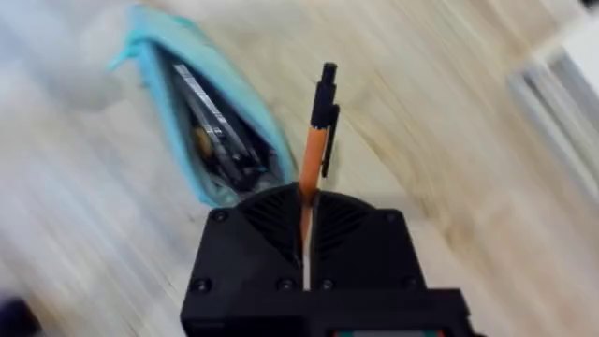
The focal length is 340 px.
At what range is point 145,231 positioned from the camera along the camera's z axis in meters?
0.387

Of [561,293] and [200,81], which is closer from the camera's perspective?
[200,81]

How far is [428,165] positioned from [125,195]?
350 mm

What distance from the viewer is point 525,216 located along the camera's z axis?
403 mm

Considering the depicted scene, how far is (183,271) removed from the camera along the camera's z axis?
0.386 meters

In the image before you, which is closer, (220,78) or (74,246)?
(220,78)

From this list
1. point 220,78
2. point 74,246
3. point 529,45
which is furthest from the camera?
point 529,45

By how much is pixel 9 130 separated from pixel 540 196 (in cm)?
61.8

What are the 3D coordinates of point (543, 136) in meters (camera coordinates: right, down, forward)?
(0.286, -0.033, 0.408)

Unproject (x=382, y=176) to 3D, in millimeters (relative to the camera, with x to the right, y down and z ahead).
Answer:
(92, 15, 399)

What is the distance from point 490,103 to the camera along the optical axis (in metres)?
0.409

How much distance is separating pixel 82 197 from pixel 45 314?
133mm

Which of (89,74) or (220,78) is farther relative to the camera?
(89,74)

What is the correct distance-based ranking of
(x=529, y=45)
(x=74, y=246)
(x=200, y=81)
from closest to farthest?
(x=200, y=81), (x=74, y=246), (x=529, y=45)

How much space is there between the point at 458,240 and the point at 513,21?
0.273 m

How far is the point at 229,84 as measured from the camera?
1.004ft

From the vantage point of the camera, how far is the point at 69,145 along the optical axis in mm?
389

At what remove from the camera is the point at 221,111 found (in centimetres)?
36.0

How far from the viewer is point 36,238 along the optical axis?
382 mm

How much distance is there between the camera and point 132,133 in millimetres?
392

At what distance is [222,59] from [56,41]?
0.741 ft

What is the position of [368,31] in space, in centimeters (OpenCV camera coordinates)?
(7.7, -15.8, 40.8)

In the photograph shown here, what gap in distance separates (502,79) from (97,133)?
47.9 centimetres
